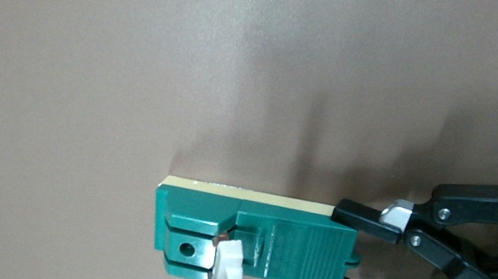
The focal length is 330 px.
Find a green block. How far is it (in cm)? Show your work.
Position in the image: (292, 242)
Edges: (156, 223), (359, 260)
Size in the image = √((359 - 156)² + (260 - 223)²) = 206 px
Physical size ≈ 11.8 cm
Distance from the camera = focal length · physical size / size in the image = 330 · 11.8 / 206 = 18.9 cm
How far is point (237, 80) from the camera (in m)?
0.186
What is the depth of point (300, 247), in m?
0.183
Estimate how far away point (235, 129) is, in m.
0.196
